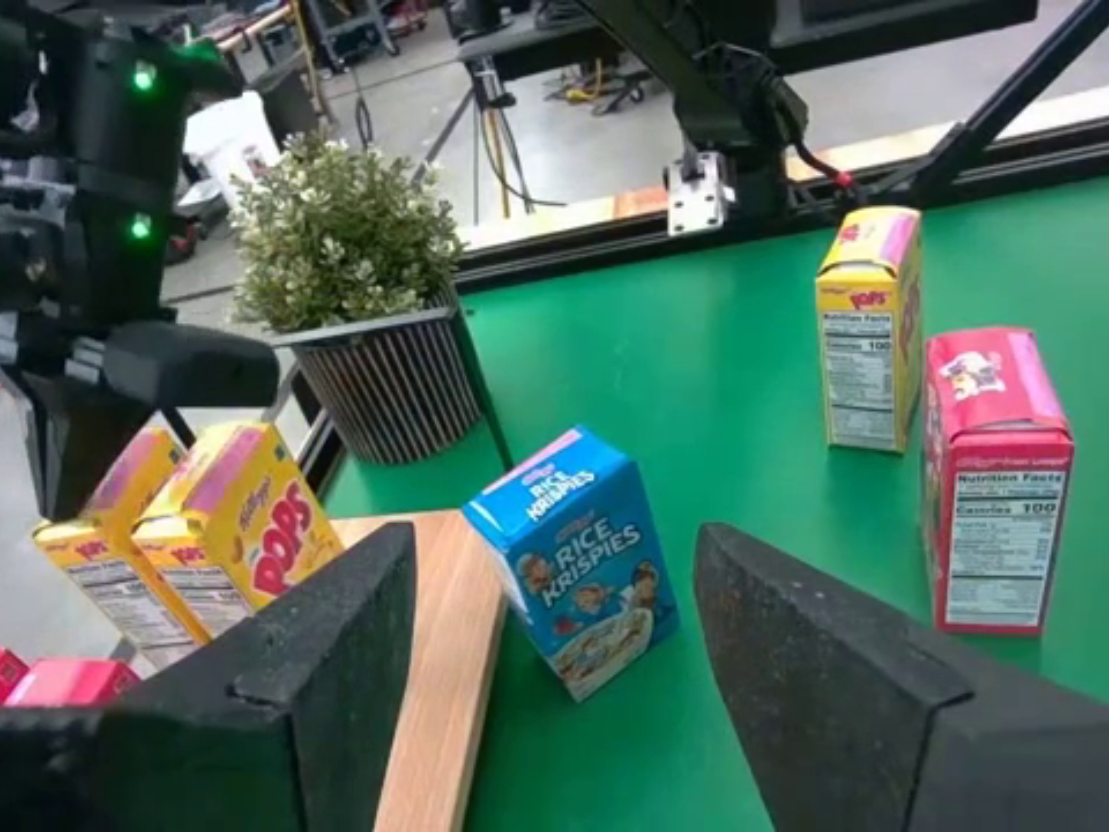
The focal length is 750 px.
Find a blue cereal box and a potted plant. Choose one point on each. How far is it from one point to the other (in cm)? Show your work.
Blue cereal box: at (562, 518), depth ≈ 32.2 cm
Potted plant: at (347, 229), depth ≈ 48.8 cm
Difference in the image plane ≈ 20.8 cm
Depth difference = 48.8 - 32.2 = 16.6 cm
Total distance = √(difference in the image plane² + depth difference²) = √(20.8² + 16.6²) = 26.6 cm
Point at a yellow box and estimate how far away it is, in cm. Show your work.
Pixel: (234, 532)
Opposite edges: (160, 570), (298, 473)
Span in the image = √((298 - 160)² + (570 - 473)²) = 169 px
Actual span ≈ 7.8 cm
Distance from the camera = focal length × actual span / span in the image = 750 × 7.8 / 169 = 34.6 cm
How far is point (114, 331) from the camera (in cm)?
28.3
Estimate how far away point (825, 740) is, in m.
0.072
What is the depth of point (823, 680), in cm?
7.2
